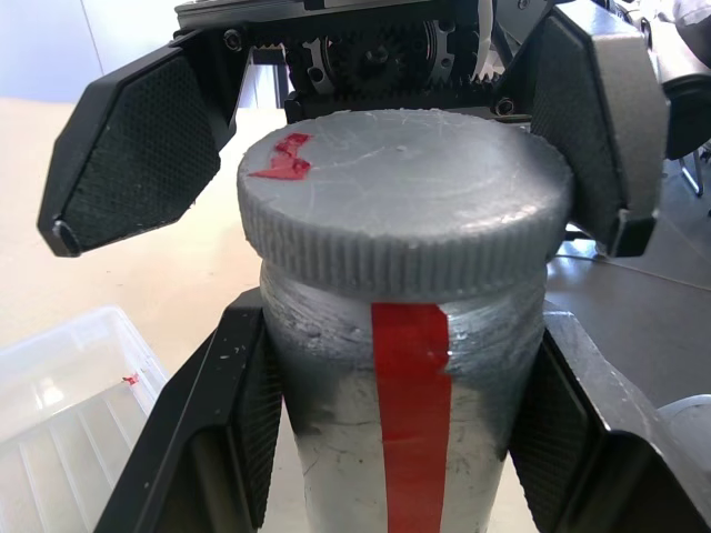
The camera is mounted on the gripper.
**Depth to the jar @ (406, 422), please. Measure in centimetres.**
6.4 centimetres.

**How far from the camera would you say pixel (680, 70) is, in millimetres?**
237 millimetres.

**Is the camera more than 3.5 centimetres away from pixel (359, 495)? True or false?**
True.

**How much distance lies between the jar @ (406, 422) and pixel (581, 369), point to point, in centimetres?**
2.7 centimetres.

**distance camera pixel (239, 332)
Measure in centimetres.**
7.2 centimetres.

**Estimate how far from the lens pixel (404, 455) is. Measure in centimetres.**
6.7 centimetres.

